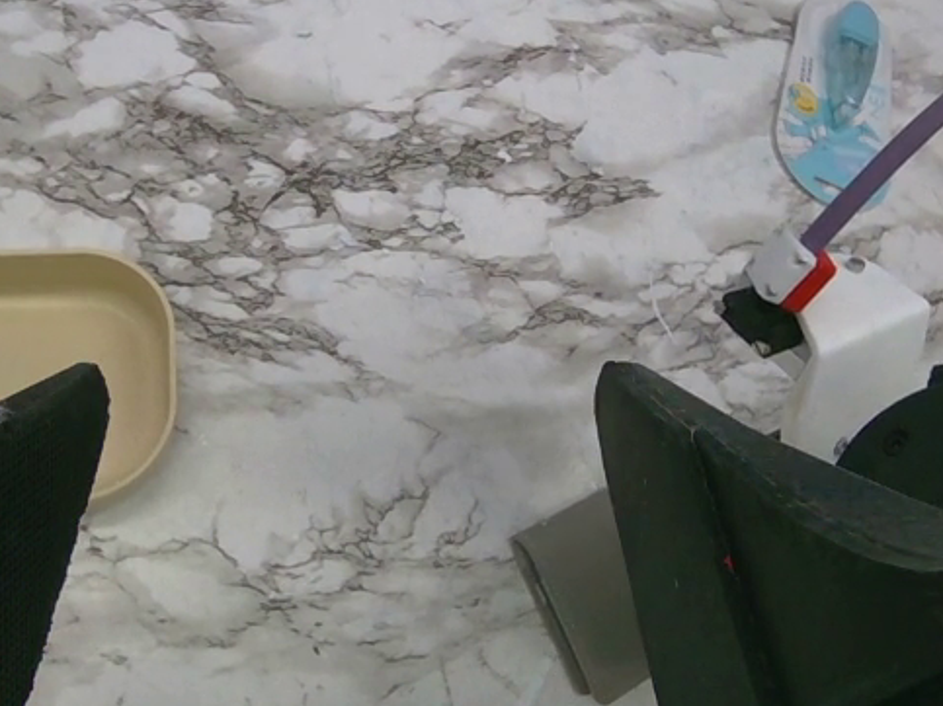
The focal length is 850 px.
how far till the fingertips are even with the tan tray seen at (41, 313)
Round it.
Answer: To be level with the tan tray seen at (41, 313), the gripper must still advance 14 centimetres.
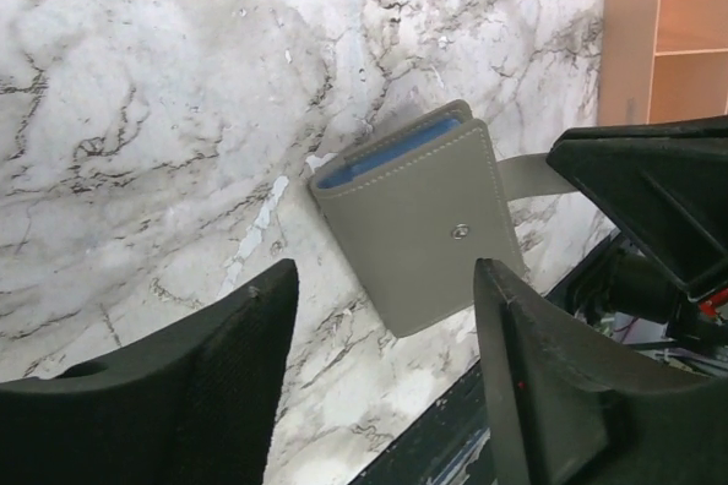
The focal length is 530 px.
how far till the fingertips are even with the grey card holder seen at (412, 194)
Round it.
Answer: To be level with the grey card holder seen at (412, 194), the gripper must still advance 6 centimetres.
